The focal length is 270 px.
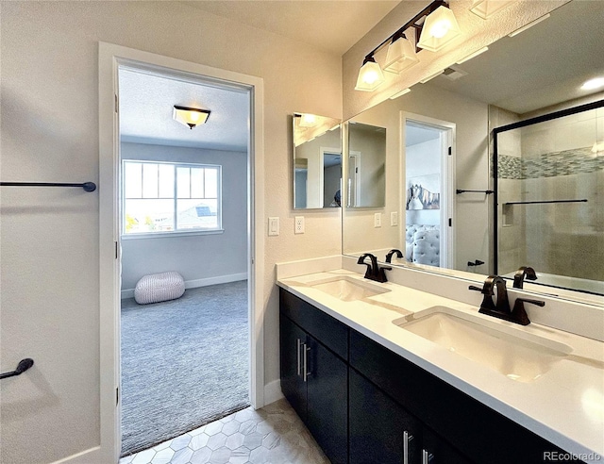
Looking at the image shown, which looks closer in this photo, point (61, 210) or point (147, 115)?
point (61, 210)

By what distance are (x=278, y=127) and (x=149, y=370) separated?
220 centimetres

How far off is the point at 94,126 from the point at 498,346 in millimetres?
2012

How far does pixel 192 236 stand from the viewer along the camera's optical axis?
15.3ft

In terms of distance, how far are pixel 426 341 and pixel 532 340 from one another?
38 centimetres

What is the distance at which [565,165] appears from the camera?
3.25ft

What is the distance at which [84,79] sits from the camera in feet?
4.22

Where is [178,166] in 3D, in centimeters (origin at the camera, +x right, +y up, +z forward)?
(-211, 112, 456)

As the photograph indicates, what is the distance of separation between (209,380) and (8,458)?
1.07 m

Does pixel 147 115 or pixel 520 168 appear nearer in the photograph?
pixel 520 168

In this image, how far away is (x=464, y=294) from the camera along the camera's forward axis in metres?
1.26

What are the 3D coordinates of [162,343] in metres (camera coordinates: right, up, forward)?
(-1.39, -1.12, 2.66)

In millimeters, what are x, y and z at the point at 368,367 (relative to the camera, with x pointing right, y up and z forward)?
(256, -521, 1024)

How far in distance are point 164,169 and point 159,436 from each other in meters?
3.98

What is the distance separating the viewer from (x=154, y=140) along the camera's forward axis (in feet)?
13.5

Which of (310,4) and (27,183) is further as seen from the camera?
(310,4)

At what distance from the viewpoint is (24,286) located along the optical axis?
121 cm

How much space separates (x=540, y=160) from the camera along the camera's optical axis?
1.05 m

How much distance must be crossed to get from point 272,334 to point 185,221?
11.5 ft

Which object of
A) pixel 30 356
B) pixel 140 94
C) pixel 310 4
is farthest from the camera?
pixel 140 94

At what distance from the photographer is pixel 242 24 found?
64.2 inches

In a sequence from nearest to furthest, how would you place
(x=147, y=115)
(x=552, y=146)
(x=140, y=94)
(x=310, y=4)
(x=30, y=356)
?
1. (x=552, y=146)
2. (x=30, y=356)
3. (x=310, y=4)
4. (x=140, y=94)
5. (x=147, y=115)

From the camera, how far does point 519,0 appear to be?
1.05 m
